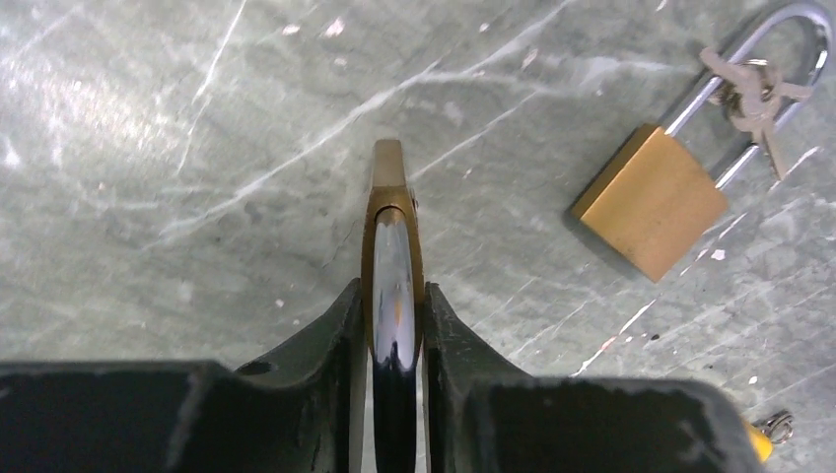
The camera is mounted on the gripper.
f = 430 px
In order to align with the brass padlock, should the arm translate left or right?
right
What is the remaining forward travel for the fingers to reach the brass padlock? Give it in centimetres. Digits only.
3.8
